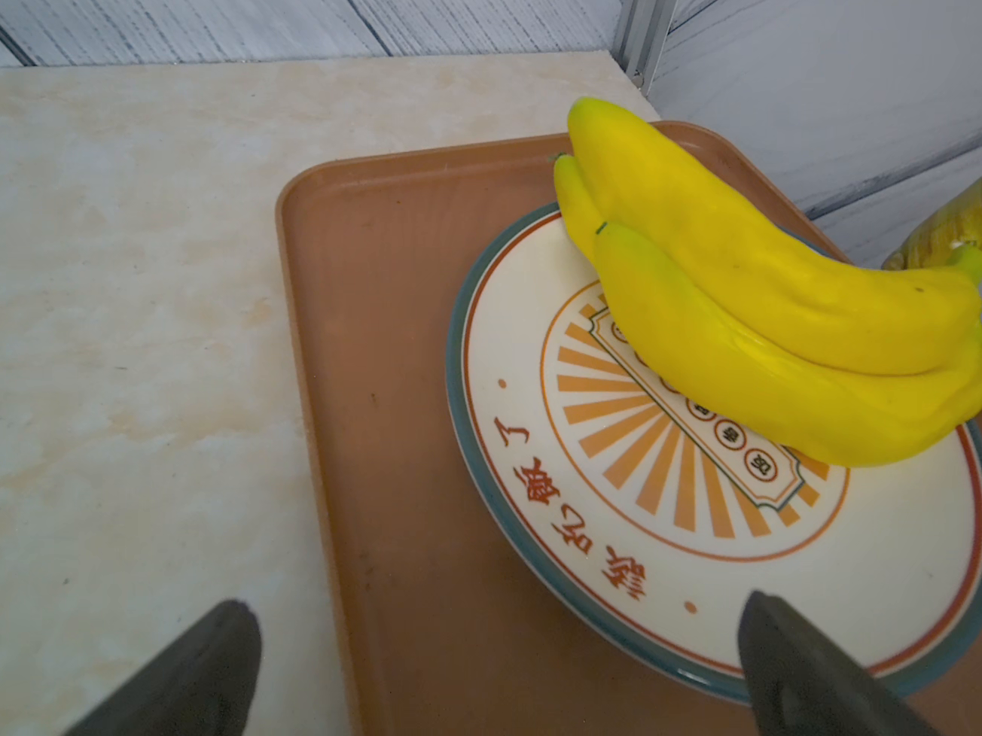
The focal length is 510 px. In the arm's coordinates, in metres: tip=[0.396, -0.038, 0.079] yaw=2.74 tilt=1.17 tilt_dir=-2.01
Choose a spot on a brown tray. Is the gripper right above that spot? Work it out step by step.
Brown tray: pixel (469, 657)
Spot straight below the gripper: (483, 654)
Error right in the picture: about -0.004 m
Error up in the picture: about -0.001 m
Picture right, in the arm's axes = (cos(yaw), sin(yaw)) = (cos(2.74), sin(2.74)) = (-0.920, 0.391)
Picture up, in the arm's axes = (-sin(yaw), cos(yaw)) = (-0.391, -0.920)
Move = error right * picture right + error up * picture up = -0.004 * (-0.920, 0.391) + (-0.001) * (-0.391, -0.920) = (0.004, -0.001) m
New position = tip + move = (0.396, -0.038) + (0.004, -0.001) = (0.400, -0.039) m
Length of the move = sqrt(0.004^2 + (-0.001)^2) = 0.004 m
Lined up (within 0.02 m)? 0.004 < 0.02, so yes
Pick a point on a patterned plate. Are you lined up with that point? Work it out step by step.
Patterned plate: pixel (655, 509)
Spot straight below the gripper: (483, 654)
Error right in the picture: about 0.054 m
Error up in the picture: about 0.038 m
Picture right, in the arm's axes = (cos(yaw), sin(yaw)) = (cos(2.74), sin(2.74)) = (-0.920, 0.391)
Picture up, in the arm's axes = (-sin(yaw), cos(yaw)) = (-0.391, -0.920)
Move = error right * picture right + error up * picture up = 0.054 * (-0.920, 0.391) + 0.038 * (-0.391, -0.920) = (-0.065, -0.014) m
New position = tip + move = (0.396, -0.038) + (-0.065, -0.014) = (0.331, -0.052) m
Length of the move = sqrt((-0.065)^2 + (-0.014)^2) = 0.066 m
Lined up (within 0.02 m)? 0.066 >= 0.02, so no
